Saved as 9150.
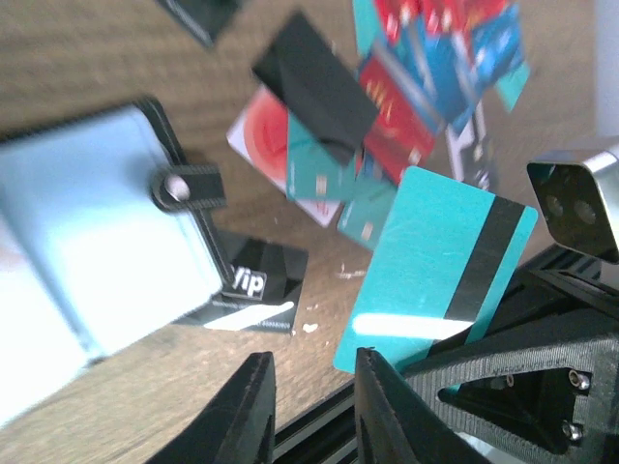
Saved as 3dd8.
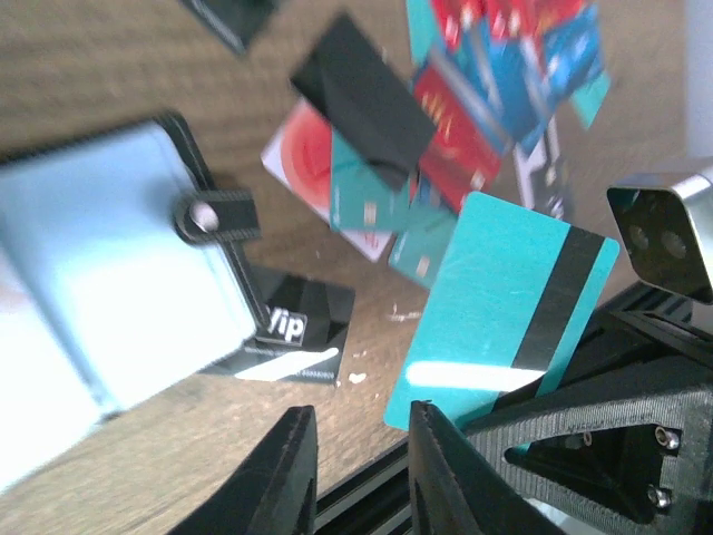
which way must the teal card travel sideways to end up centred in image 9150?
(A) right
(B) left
(B)
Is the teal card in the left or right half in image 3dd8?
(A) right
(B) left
(A)
